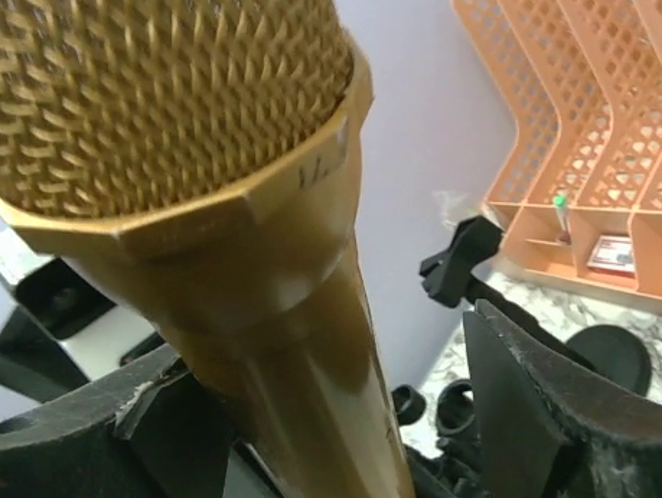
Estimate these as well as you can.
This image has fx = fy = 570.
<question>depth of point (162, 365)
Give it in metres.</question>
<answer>0.103</answer>
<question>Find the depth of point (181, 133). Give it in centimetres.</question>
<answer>6.4</answer>
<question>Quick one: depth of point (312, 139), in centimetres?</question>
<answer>7.1</answer>
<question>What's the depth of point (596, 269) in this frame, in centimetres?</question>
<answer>56.7</answer>
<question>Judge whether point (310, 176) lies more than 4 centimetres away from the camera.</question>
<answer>yes</answer>
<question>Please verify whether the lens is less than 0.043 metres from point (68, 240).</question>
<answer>no</answer>
